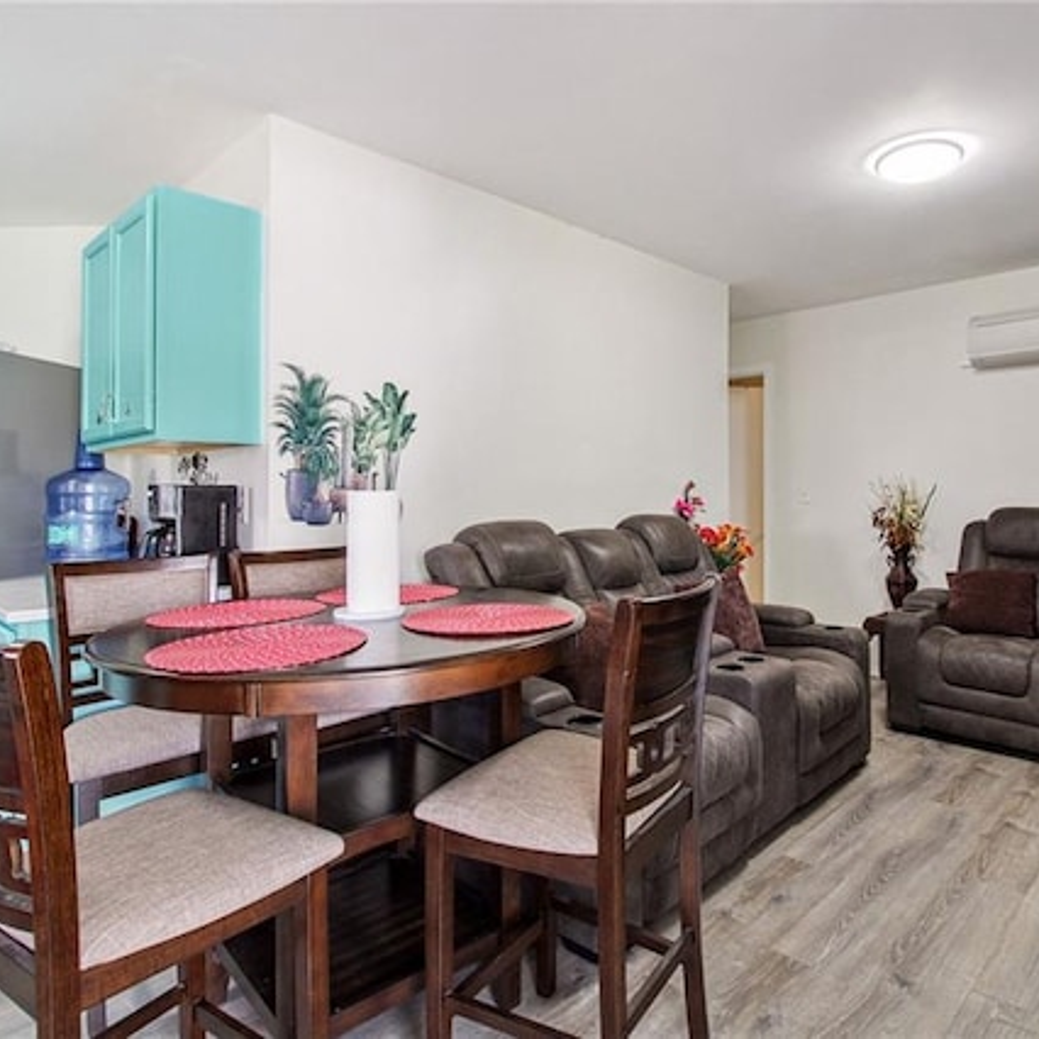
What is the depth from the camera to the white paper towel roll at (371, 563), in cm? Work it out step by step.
Opposite edges: (371, 489), (371, 620)
Actual size parallel to the image plane ≈ 32.3 cm
Size in the image = 620 − 489 = 131 px
Focal length ≈ 710 px
Depth = focal length × actual size / size in the image = 710 × 32.3 / 131 = 175.1 cm
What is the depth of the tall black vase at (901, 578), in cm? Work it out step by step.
Opposite edges: (892, 553), (902, 606)
Actual size parallel to the image plane ≈ 34.3 cm
Size in the image = √((902 − 892)² + (606 − 553)²) = 54 px
Depth = focal length × actual size / size in the image = 710 × 34.3 / 54 = 451.0 cm
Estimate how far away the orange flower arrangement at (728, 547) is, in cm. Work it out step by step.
Opposite edges: (716, 523), (742, 568)
Actual size parallel to the image plane ≈ 27.7 cm
Size in the image = √((742 − 716)² + (568 − 523)²) = 52 px
Depth = focal length × actual size / size in the image = 710 × 27.7 / 52 = 378.2 cm
